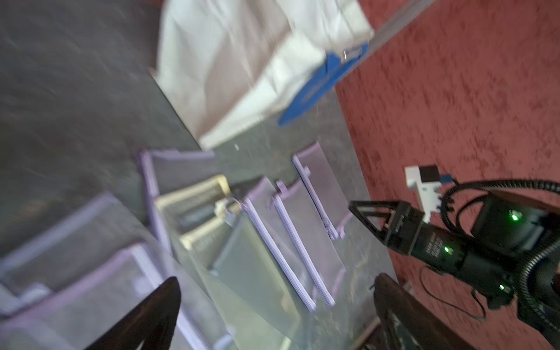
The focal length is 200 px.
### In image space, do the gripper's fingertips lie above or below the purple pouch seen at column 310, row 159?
below

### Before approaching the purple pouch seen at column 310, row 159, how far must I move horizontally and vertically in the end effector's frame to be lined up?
0.085 metres right / 0.115 metres down

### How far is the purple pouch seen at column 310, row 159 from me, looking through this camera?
0.518 metres

